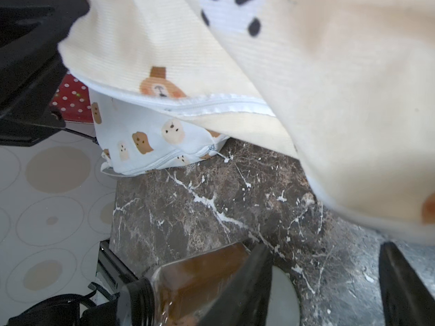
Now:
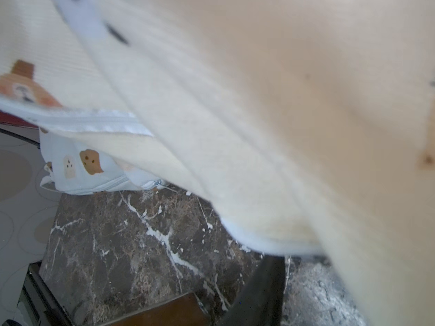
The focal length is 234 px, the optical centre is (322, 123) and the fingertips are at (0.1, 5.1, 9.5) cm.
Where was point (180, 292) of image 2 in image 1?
[229, 243]
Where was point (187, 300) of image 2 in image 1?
[236, 248]
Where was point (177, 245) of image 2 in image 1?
[222, 205]
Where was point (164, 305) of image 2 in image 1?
[216, 251]
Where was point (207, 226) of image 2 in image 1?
[246, 185]
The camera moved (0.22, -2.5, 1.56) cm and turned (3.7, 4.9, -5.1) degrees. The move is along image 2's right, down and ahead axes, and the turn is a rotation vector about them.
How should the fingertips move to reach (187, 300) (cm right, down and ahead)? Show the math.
In image 1: (236, 248)
Lens distortion: small
Corrected for the turn = (236, 248) rotated by (-3.7, -4.9, 5.1) degrees = (196, 264)
Shift in y = 264 - 300 = -36 px
Pixels from centre = 264 - 123 = 141 px
Depth = (focal length * move down - pixels from centre * move ahead) / shift = (234 * (-2.5) - 141 * 1.56) / (-36) = (-585 - 219.96) / (-36) = -804.96 / (-36) = 22.4 cm
Right of the camera: about -13.0 cm
Down from the camera: about 15.9 cm
Offset = (right, down, depth) - fingertips = (-13.0, 15.9, 22.4) - (0.1, 5.1, 9.5) = (-13.1, 10.8, 12.9) cm
Would the fingertips close on that exact spot? no
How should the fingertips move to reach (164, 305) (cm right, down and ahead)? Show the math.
In image 1: (216, 251)
Lens distortion: small
Corrected for the turn = (216, 251) rotated by (-3.7, -4.9, 5.1) degrees = (173, 266)
Shift in y = 266 - 305 = -39 px
Pixels from centre = 266 - 123 = 143 px
Depth = (focal length * move down - pixels from centre * move ahead) / shift = (234 * (-2.5) - 143 * 1.56) / (-39) = (-585 - 223.08) / (-39) = -808.08 / (-39) = 20.7 cm
Right of the camera: about -14.1 cm
Down from the camera: about 15.1 cm
Offset = (right, down, depth) - fingertips = (-14.1, 15.1, 20.7) - (0.1, 5.1, 9.5) = (-14.2, 10.0, 11.2) cm
Would the fingertips close on that exact spot? no
